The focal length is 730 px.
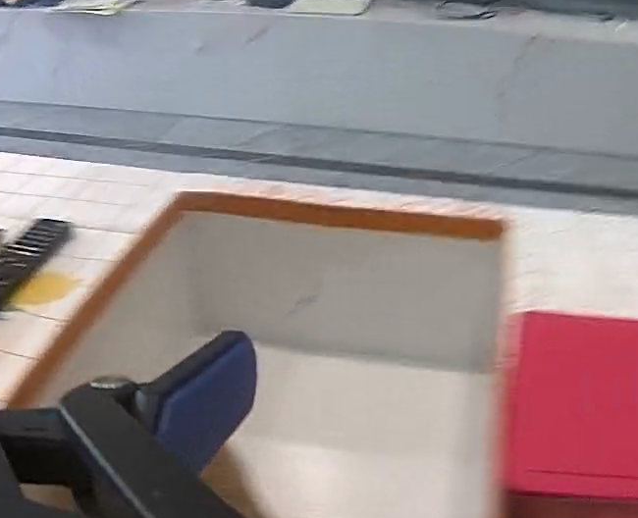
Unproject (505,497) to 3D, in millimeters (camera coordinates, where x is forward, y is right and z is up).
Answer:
(261, 66, -91)

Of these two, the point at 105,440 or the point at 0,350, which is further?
the point at 0,350

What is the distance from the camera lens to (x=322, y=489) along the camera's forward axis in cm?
40.6

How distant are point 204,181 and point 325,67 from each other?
46.10 inches

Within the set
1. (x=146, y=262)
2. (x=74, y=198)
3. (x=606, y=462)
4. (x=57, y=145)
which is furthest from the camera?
(x=57, y=145)

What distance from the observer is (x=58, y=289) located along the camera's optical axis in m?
0.596

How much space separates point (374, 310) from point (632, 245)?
0.294 meters

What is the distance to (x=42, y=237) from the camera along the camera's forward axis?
64.4cm

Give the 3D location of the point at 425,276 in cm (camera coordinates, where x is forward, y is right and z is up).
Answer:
(45.3, 6.5, -1.1)

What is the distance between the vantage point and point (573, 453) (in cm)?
26.8

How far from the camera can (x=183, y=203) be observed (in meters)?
0.483

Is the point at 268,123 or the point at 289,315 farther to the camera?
the point at 268,123

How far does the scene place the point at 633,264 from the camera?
605 mm

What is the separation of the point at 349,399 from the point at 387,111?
4.848ft

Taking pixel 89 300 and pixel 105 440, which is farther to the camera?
pixel 89 300

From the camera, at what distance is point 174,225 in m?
0.477

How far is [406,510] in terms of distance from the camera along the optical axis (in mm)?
387

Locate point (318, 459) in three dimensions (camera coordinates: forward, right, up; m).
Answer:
(0.425, -0.003, -0.118)

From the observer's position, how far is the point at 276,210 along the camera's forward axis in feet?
1.526

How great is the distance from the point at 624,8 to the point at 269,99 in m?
0.993

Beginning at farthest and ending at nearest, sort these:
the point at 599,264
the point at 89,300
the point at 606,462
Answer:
1. the point at 599,264
2. the point at 89,300
3. the point at 606,462

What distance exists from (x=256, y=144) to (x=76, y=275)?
1313mm

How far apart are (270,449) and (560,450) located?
20.8cm
